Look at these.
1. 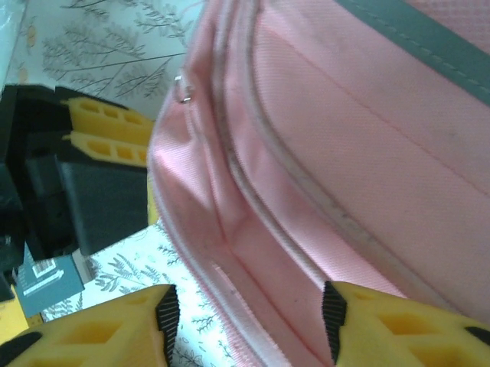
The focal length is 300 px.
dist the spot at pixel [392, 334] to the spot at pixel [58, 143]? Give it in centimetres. About 13.4 cm
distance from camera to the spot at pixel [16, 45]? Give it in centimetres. About 25.3 cm
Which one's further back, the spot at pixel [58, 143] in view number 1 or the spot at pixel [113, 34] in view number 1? The spot at pixel [113, 34] in view number 1
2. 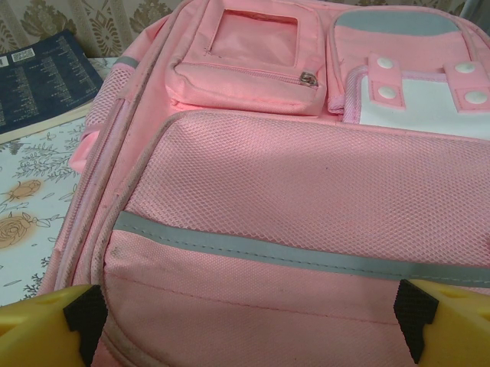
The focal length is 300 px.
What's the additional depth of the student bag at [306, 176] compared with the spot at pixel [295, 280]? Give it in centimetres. About 3.1 cm
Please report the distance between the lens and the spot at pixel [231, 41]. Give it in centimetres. About 24.9 cm
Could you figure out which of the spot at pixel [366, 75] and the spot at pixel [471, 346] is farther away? The spot at pixel [366, 75]
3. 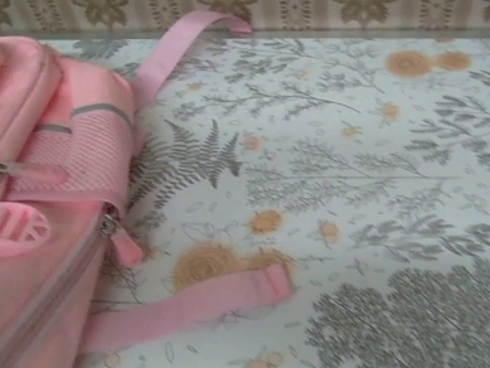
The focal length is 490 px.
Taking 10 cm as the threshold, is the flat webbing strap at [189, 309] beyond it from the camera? Yes
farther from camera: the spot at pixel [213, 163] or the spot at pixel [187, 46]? The spot at pixel [187, 46]
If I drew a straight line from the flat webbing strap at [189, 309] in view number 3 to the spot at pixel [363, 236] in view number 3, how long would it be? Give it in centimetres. About 12.4 cm
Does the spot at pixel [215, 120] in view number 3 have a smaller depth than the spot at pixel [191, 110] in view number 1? No
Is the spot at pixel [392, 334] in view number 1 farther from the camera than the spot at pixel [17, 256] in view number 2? No
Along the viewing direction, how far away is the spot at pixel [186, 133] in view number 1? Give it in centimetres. About 12.0 cm
